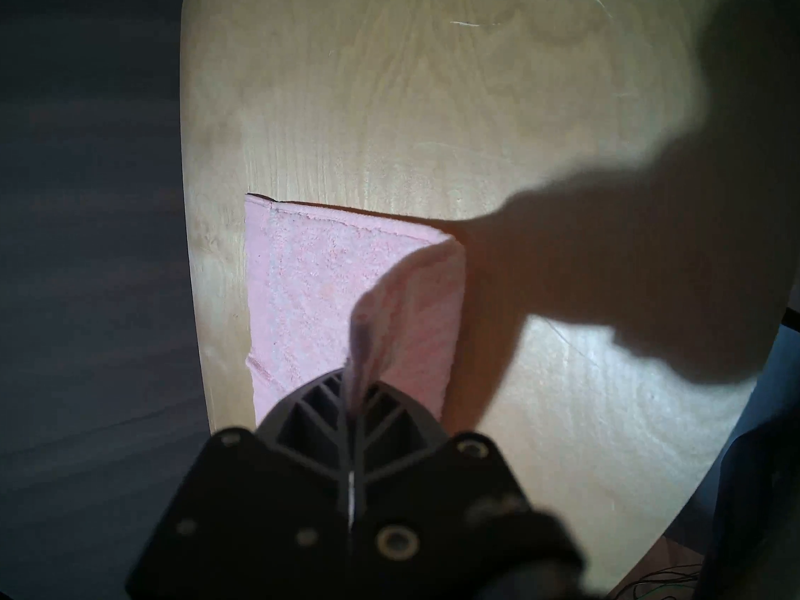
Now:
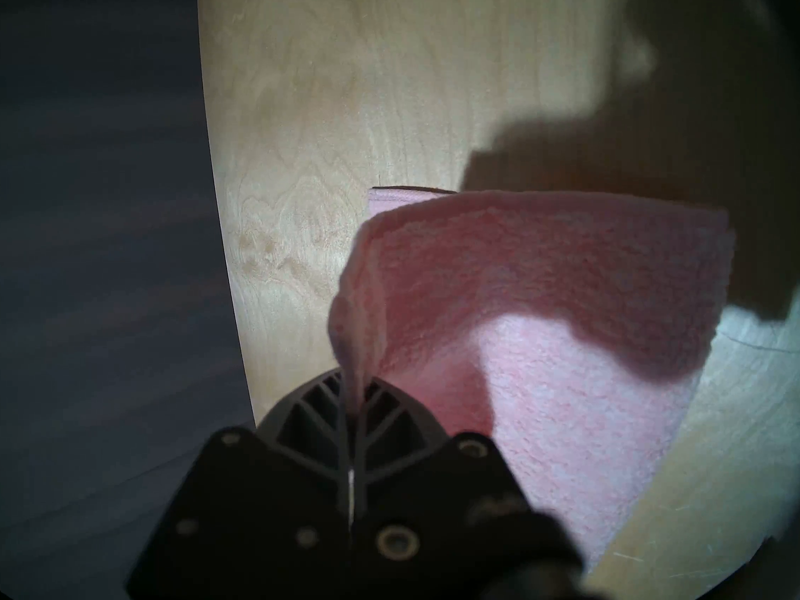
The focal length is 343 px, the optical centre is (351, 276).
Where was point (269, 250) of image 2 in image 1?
[207, 230]
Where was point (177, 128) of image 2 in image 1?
[179, 128]
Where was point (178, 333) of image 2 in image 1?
[163, 303]
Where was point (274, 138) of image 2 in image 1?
[211, 155]
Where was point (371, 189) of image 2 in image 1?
[245, 194]
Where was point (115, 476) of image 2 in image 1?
[92, 422]
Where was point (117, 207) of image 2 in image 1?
[122, 189]
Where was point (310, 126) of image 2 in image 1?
[225, 152]
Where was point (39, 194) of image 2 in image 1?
[59, 172]
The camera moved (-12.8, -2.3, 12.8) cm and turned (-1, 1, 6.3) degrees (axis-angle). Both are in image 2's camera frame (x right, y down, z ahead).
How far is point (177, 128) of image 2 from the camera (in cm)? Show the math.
In image 1: (179, 128)
Lens distortion: too large to triangulate
Depth ≈ 76.3 cm
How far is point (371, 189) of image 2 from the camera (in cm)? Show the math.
In image 1: (245, 194)
Lens distortion: small
Without the rotation = (245, 194) rotated by (1, -1, -6.3) degrees = (229, 200)
Disparity in x = 229 − 371 = -142 px
Pixels from centre = 229 − 351 = -122 px
Depth = (focal length × move right − pixels from centre × move ahead) / disparity = (343 × (-12.8) − (-122) × 12.8) / (-142) = (-4390.4 − (-1561.6)) / (-142) = -2828.8 / (-142) = 19.9 cm
